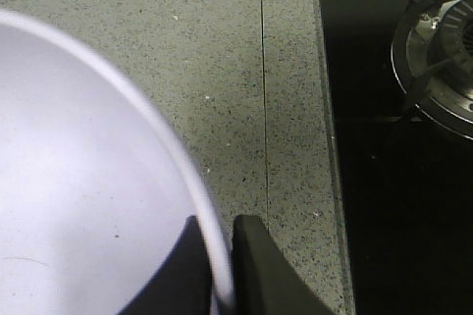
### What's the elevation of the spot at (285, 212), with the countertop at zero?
approximately 0 cm

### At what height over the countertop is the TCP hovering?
approximately 25 cm

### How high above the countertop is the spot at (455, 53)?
approximately 3 cm

